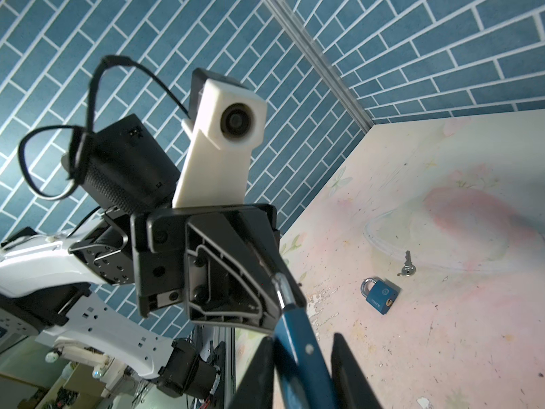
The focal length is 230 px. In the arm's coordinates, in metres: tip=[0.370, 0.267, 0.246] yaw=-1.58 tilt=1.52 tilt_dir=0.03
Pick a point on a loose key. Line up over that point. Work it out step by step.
Loose key: at (406, 266)
Spot straight below the gripper: (297, 346)
Gap right in the image ≈ 0.020 m
Gap up in the image ≈ 0.211 m
Image right, in the arm's axes = (cos(yaw), sin(yaw)) = (cos(-1.58), sin(-1.58)) = (-0.009, -1.000)
Image up, in the arm's axes = (-sin(yaw), cos(yaw)) = (1.000, -0.009)
Move = gap right × image right + gap up × image up = 0.020 × (-0.009, -1.000) + 0.211 × (1.000, -0.009) = (0.211, -0.022) m
New position = tip + move = (0.370, 0.267) + (0.211, -0.022) = (0.581, 0.245) m
Length of the move = √(0.211² + (-0.022)²) = 0.212 m
Lined up before the move (within 0.02 m)? 0.212 ≥ 0.02, so no
